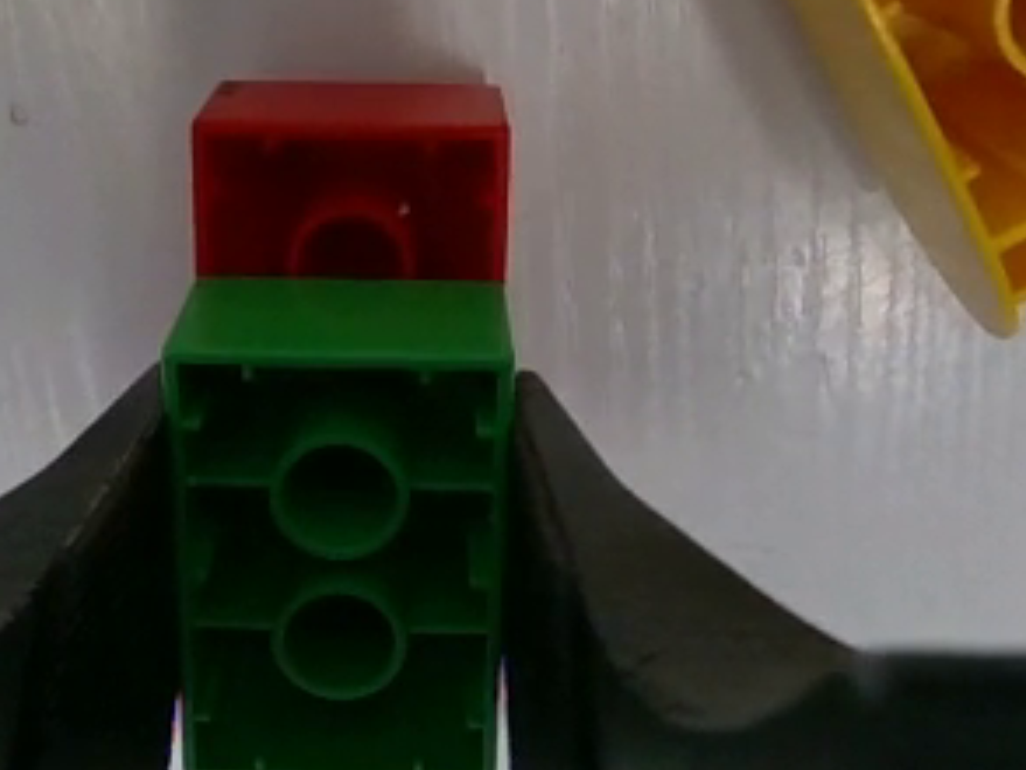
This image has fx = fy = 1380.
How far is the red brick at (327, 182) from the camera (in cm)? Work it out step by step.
True size ≈ 3.1 cm
Edges: (194, 182), (505, 182)
Size in pixels = 505 - 194 = 311 px
Distance = focal length · true size / size in pixels = 1380 · 3.1 / 311 = 13.8 cm
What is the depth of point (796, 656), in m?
0.075
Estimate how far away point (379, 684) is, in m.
0.124
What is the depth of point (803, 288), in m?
0.164
